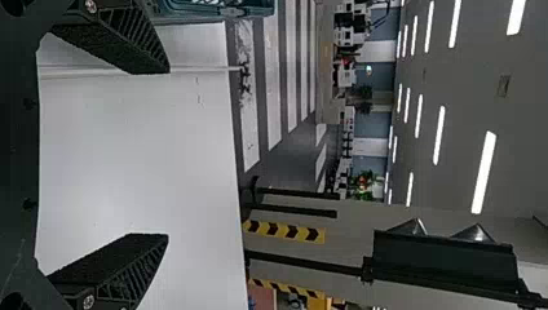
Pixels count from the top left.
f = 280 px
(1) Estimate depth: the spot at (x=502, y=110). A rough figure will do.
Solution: 11 ft
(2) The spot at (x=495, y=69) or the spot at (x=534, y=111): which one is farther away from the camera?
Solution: the spot at (x=495, y=69)
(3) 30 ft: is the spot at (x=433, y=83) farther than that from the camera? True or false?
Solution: false
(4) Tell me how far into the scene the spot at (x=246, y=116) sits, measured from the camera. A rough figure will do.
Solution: 9 ft
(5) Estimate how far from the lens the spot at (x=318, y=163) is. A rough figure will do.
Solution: 25 ft
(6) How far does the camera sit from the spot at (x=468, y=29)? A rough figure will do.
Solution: 15 ft
